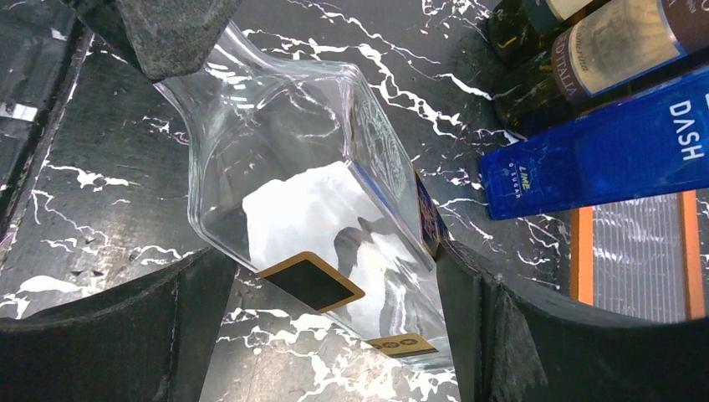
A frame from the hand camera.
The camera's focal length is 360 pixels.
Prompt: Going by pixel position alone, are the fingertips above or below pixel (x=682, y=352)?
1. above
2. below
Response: 1

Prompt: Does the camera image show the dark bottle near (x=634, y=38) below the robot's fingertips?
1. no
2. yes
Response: 1

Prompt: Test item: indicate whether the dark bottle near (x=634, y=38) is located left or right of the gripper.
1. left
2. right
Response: 2

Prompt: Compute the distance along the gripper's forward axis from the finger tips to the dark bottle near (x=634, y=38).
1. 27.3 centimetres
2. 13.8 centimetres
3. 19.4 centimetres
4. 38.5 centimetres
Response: 2

